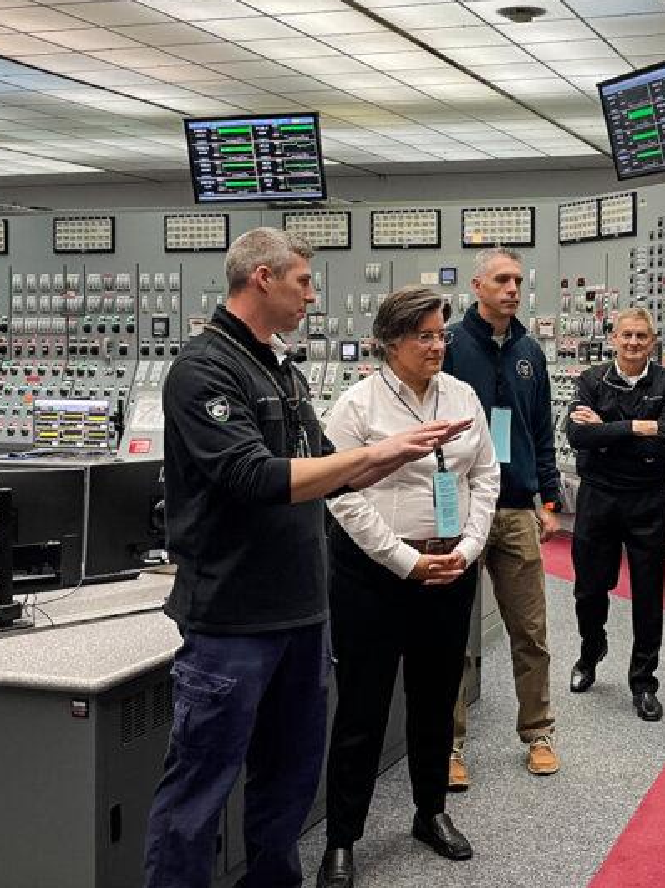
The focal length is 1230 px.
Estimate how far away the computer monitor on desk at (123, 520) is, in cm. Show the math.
Edge pixels: (123, 460), (123, 577)
Physical size ≈ 32.9 cm
Size in the image = 577 - 460 = 117 px
Depth = focal length * physical size / size in the image = 1230 * 32.9 / 117 = 345.9 cm
